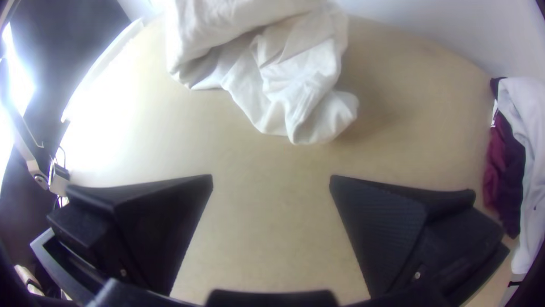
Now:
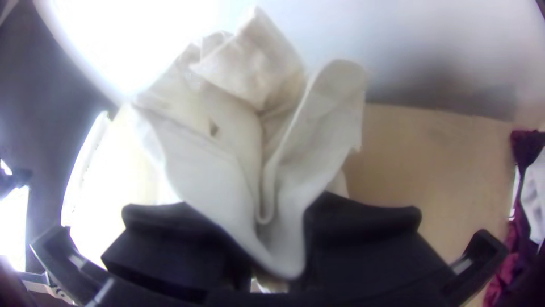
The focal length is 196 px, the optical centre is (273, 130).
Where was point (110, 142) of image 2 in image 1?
[145, 36]
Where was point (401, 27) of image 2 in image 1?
out of view
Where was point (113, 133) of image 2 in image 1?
[149, 31]
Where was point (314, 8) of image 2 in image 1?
out of view
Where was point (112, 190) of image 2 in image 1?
[143, 64]
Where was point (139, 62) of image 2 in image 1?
out of view
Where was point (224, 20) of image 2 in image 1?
out of view
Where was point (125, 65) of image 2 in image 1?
out of view
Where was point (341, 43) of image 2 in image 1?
out of view
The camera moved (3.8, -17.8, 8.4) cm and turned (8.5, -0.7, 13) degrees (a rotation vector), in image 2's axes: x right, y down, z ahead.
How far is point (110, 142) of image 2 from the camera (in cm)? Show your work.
Match in image 1: (145, 36)
Lens distortion: too large to triangulate
Estimated depth ≈ 46.7 cm
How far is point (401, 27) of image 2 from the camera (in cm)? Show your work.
Match in image 1: out of view, so can't triangulate
Estimated depth ≈ 23.3 cm
